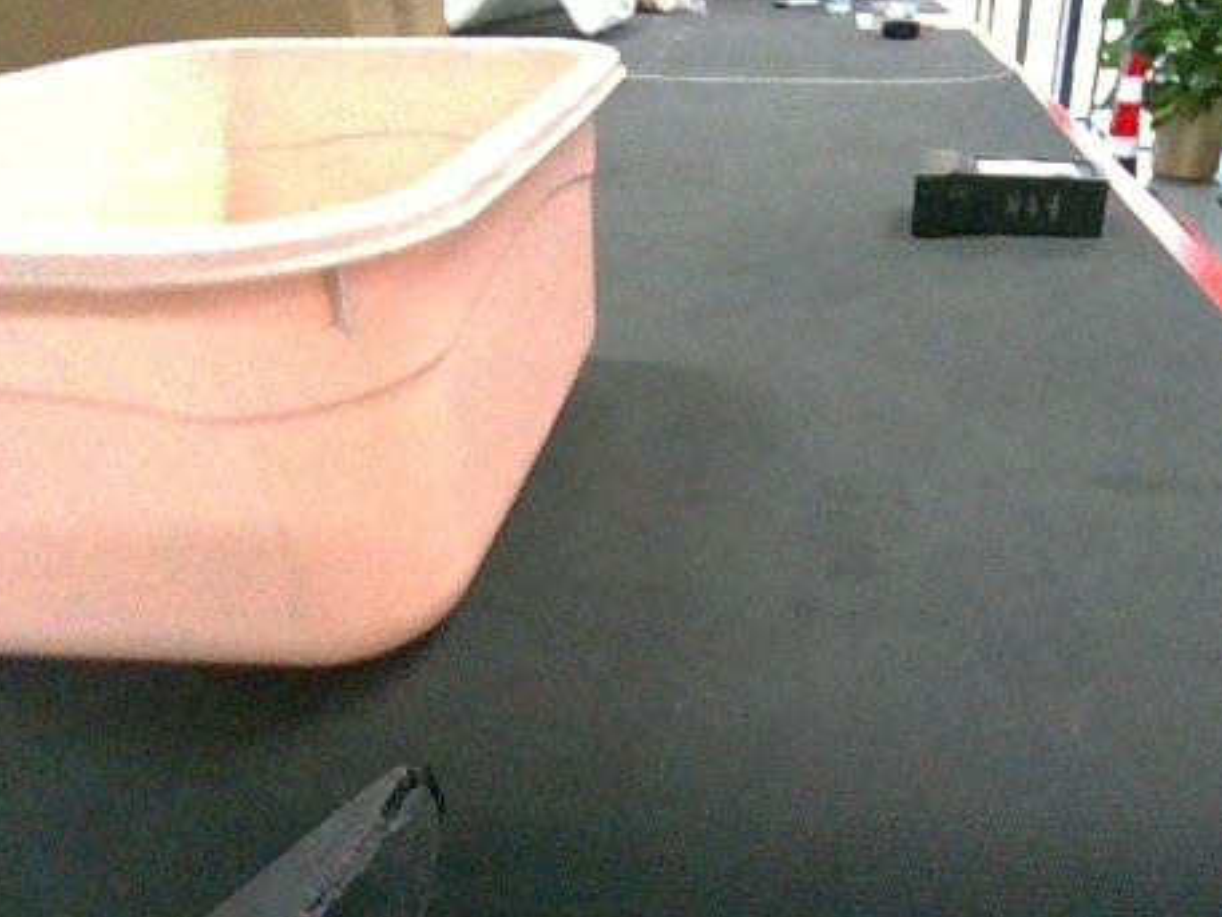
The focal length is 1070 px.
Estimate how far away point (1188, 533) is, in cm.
41.7
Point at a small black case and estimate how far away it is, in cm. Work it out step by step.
Pixel: (1009, 199)
Edges: (913, 193), (1108, 196)
Size in pixels = √((1108 - 913)² + (196 - 193)²) = 195 px
Real size ≈ 14.3 cm
Depth = focal length · real size / size in pixels = 1070 · 14.3 / 195 = 78.5 cm
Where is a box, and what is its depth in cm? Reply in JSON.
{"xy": [215, 346], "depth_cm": 25.2}
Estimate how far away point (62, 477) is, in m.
0.28
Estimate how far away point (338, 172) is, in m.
0.52
